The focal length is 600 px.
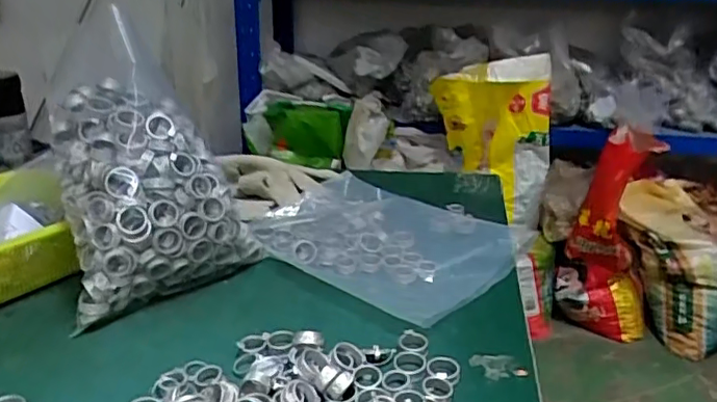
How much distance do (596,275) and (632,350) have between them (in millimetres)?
241

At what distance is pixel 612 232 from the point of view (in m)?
1.639

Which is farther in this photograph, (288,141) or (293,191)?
(288,141)

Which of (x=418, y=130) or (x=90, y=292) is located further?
(x=418, y=130)

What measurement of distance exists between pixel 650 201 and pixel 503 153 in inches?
21.69

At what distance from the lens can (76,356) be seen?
20.58 inches

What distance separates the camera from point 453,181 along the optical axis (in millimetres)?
892

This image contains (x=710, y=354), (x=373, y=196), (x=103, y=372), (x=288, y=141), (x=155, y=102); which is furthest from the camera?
(x=288, y=141)

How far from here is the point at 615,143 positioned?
1.602 meters

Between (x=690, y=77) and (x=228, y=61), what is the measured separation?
1.474m

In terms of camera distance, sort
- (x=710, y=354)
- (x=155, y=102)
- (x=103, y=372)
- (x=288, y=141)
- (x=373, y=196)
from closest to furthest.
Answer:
(x=103, y=372) → (x=155, y=102) → (x=373, y=196) → (x=710, y=354) → (x=288, y=141)

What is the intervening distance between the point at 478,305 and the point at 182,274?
292mm

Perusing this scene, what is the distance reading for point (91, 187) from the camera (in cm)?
56.7

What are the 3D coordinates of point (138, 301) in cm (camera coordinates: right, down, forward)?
(-21.2, 9.8, 58.6)

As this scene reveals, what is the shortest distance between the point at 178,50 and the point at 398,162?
1088 millimetres

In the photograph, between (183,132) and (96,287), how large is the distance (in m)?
0.170

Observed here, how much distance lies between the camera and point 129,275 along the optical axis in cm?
56.1

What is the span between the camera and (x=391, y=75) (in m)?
2.242

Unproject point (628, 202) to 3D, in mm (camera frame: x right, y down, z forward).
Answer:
(822, 3, 1796)

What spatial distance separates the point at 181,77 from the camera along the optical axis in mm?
912

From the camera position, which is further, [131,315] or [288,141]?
[288,141]

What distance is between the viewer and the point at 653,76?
1774 mm

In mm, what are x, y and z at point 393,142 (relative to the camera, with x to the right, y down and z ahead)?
(116, -190, 1952)
